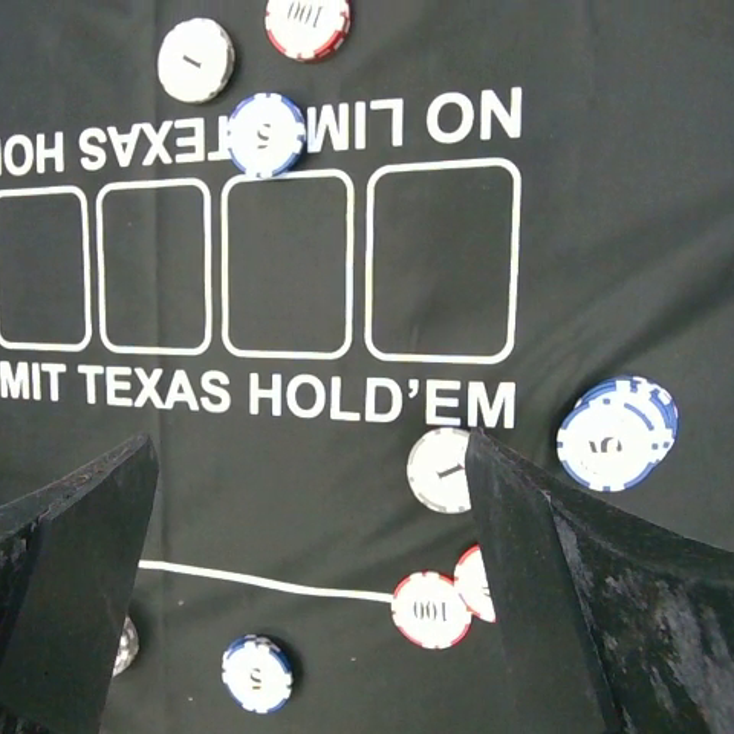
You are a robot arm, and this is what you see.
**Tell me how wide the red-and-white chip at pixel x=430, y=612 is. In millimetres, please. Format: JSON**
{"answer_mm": 36}

